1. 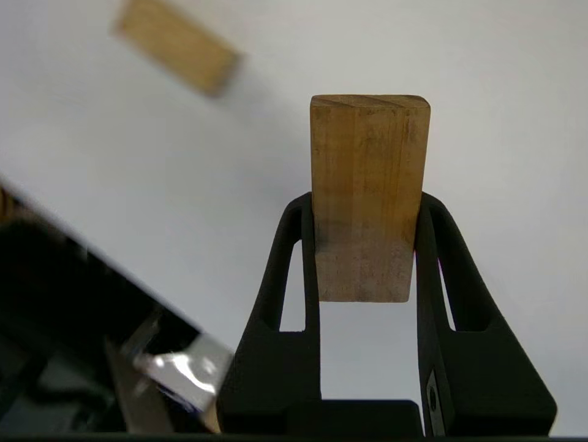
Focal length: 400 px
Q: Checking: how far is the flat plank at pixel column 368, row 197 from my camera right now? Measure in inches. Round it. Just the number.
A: 5
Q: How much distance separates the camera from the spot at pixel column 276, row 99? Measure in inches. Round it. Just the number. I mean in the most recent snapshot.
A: 11
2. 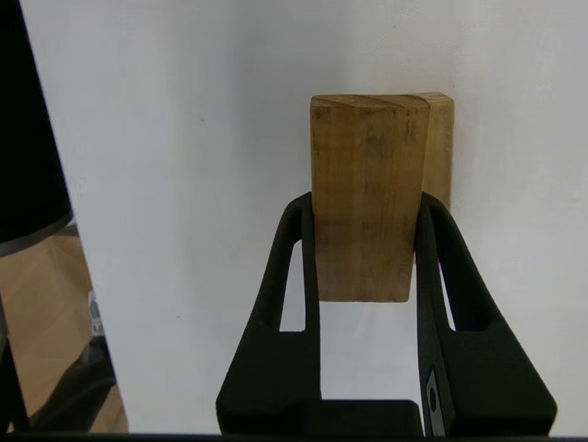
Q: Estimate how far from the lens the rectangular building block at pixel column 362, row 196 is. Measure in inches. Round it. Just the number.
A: 5
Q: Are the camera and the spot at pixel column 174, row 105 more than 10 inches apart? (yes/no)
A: No.
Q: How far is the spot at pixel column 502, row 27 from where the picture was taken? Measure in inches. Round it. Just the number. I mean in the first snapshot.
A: 10
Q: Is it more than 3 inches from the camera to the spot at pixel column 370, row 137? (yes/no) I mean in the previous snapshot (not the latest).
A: Yes.
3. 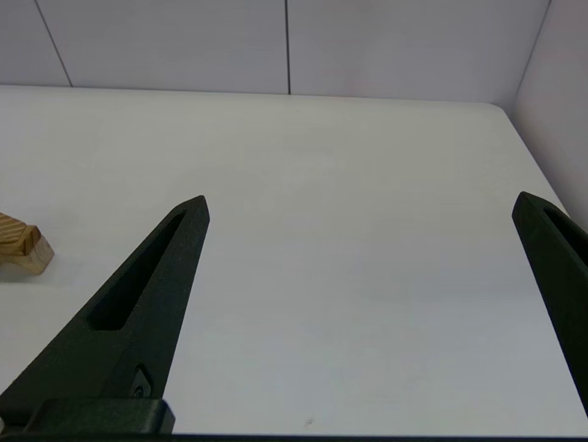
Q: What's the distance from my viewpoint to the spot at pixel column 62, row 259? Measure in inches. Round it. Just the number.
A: 16
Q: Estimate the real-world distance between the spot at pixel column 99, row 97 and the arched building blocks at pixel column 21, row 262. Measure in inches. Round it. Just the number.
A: 17
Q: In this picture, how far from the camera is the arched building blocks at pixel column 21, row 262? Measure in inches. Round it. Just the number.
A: 15
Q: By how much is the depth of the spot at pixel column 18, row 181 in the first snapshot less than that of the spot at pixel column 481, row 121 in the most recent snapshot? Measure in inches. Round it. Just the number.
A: 13
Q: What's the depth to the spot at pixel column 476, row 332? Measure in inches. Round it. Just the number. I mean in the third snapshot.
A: 13
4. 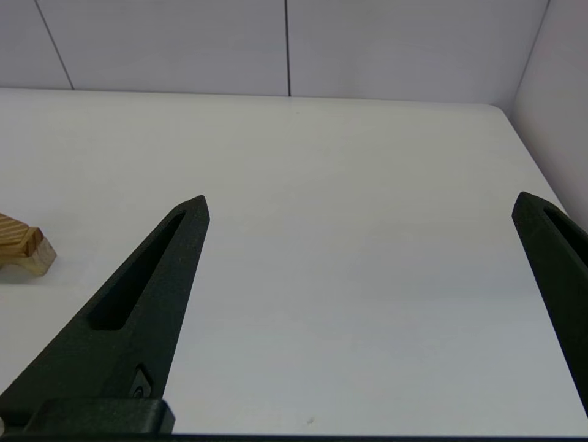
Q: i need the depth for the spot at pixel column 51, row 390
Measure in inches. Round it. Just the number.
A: 3
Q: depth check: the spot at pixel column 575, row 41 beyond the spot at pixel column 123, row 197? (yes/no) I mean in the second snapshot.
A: No.
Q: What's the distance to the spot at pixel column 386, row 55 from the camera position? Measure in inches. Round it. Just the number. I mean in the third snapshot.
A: 25
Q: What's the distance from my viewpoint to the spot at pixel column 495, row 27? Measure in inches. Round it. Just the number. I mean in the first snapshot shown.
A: 10
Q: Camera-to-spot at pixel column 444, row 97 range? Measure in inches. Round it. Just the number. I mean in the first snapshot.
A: 11
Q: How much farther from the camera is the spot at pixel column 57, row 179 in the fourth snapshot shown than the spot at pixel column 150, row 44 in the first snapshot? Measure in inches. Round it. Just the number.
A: 11
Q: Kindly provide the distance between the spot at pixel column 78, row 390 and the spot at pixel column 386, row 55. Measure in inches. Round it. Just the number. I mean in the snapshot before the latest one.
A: 27
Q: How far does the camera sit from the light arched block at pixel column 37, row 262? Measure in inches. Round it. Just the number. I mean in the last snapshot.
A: 16
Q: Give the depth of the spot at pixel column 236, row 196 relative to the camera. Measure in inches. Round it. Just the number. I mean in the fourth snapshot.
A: 20
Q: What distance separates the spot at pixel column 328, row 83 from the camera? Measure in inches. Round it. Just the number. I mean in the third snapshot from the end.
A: 7
